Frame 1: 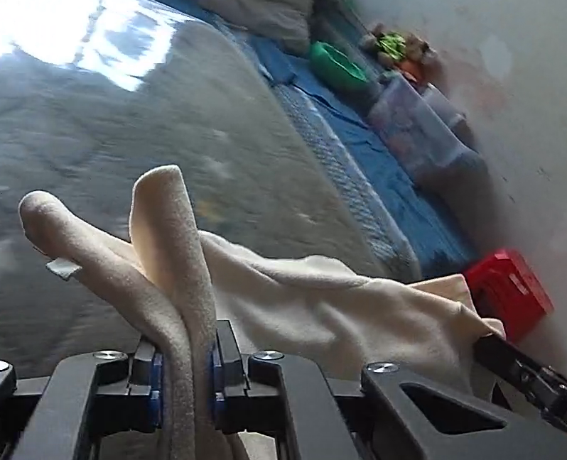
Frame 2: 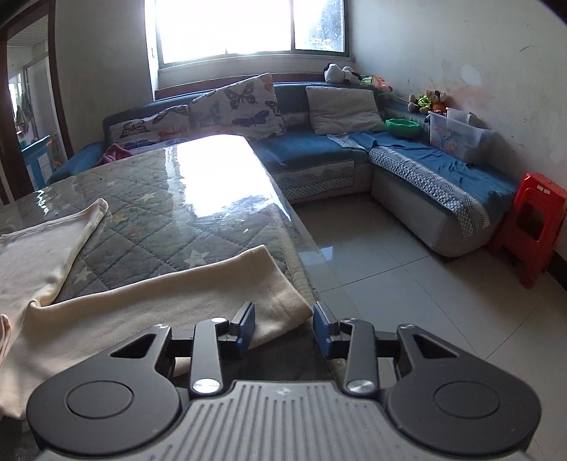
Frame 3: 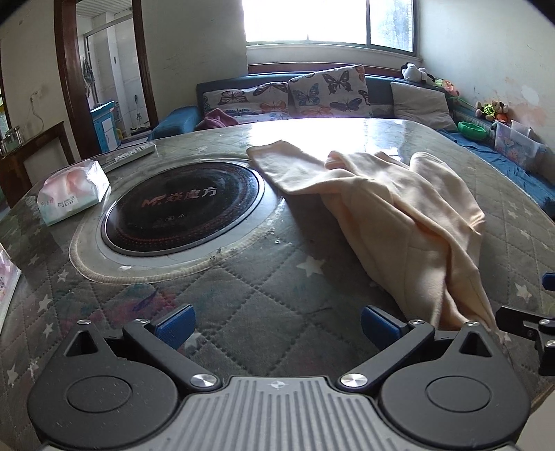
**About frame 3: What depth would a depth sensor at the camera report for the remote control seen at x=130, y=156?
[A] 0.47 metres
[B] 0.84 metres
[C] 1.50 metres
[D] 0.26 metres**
A

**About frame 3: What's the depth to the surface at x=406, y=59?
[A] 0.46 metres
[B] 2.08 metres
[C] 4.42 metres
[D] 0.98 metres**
B

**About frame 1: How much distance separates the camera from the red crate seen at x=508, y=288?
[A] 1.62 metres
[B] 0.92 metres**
A

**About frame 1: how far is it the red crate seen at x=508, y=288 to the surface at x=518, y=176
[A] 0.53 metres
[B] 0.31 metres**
A

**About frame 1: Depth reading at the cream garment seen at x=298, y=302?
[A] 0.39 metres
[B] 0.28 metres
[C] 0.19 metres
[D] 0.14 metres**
C

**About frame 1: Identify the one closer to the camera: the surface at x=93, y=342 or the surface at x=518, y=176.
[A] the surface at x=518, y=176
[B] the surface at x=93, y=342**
B

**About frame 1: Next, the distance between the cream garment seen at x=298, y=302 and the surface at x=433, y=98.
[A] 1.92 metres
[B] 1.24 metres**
A

